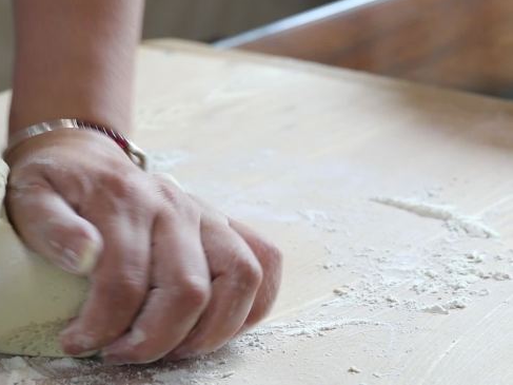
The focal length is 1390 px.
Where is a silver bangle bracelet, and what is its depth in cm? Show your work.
Location: (80, 126)
Opposite edges: (13, 133), (144, 153)
Size in pixels = sqrt((144 - 13)^2 + (153 - 133)^2) = 133 px
Actual size ≈ 7.1 cm
Distance = focal length * actual size / size in pixels = 1390 * 7.1 / 133 = 74.2 cm
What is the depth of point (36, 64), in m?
0.759
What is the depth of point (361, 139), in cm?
95.6
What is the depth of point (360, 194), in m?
0.848
